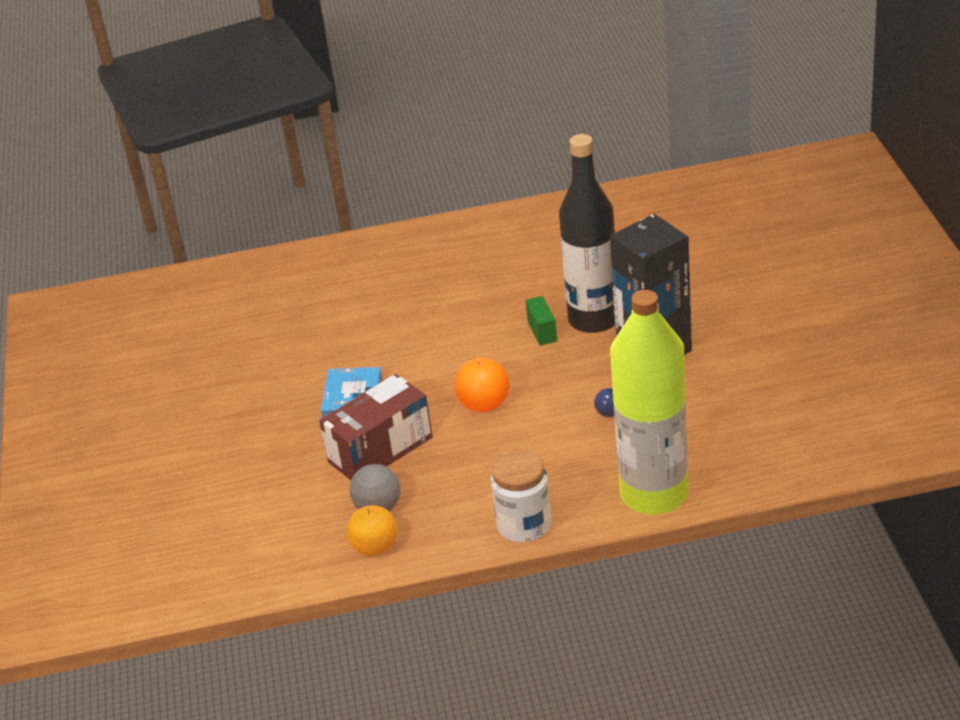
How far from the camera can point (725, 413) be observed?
234.7 cm

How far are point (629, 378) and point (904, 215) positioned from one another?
2.564ft

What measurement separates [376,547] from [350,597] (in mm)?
69

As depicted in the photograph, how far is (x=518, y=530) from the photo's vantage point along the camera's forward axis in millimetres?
2176

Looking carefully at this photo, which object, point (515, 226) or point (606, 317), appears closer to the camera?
point (606, 317)

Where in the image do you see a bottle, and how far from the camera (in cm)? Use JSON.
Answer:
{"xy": [650, 410], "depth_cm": 210.3}

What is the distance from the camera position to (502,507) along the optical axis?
85.14 inches

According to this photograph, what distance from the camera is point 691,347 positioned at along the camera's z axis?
96.48 inches

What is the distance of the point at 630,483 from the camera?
2195 millimetres

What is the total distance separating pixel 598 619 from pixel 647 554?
0.593 feet

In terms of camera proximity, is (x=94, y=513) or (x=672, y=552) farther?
(x=672, y=552)

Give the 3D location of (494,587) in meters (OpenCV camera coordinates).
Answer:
(0.026, 0.415, 3.191)

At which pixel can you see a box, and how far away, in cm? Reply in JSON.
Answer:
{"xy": [376, 426], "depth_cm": 228.1}

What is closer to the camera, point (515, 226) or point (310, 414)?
point (310, 414)

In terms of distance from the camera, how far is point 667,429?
2127 millimetres

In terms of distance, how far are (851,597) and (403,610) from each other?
79.9cm

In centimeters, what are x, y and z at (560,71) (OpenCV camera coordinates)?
(21.3, -76.2, 461.9)

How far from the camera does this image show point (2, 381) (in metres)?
3.81

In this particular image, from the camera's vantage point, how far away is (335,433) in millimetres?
2279
